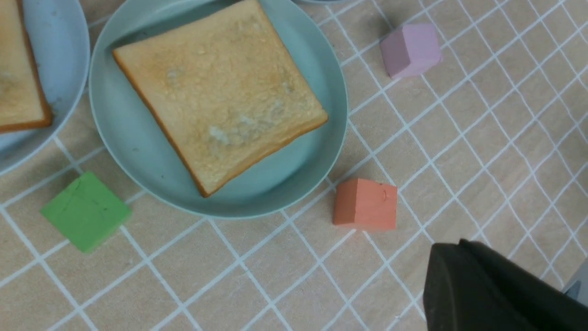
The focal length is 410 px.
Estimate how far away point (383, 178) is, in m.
0.36
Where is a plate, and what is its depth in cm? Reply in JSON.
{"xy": [137, 151], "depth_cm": 28.9}
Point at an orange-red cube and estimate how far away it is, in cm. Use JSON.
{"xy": [365, 204], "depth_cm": 31.0}
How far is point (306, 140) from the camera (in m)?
0.34
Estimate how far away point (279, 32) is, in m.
0.34
